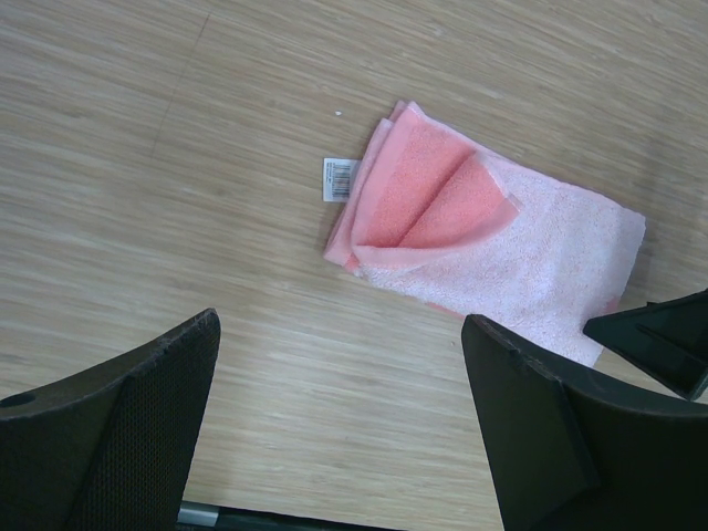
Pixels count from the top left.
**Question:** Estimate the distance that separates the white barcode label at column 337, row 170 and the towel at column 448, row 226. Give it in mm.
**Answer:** About 88 mm

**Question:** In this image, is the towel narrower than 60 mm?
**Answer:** No

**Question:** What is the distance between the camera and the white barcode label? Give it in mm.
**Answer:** About 311 mm

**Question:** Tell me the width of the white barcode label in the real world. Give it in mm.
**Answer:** About 22 mm

